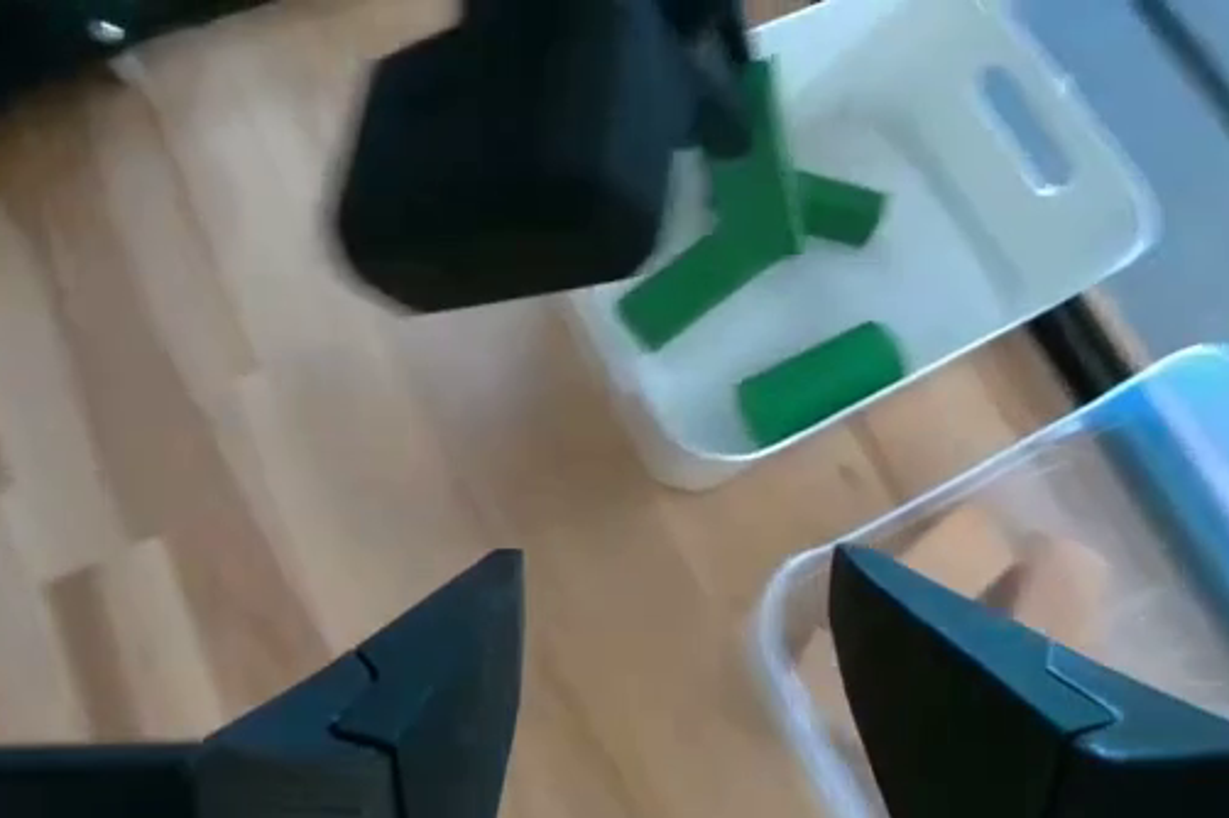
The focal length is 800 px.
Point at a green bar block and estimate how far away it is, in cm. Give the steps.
Pixel: (848, 368)
Opposite edges: (745, 418), (897, 346)
Apparent span = √((897 - 745)² + (418 - 346)²) = 168 px
Real span ≈ 6.6 cm
Depth = focal length × real span / apparent span = 800 × 6.6 / 168 = 31.4 cm
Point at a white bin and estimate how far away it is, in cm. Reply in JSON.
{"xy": [1000, 241], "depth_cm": 34.3}
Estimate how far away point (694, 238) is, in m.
0.349
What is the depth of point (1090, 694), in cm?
6.6
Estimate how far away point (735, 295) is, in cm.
34.4
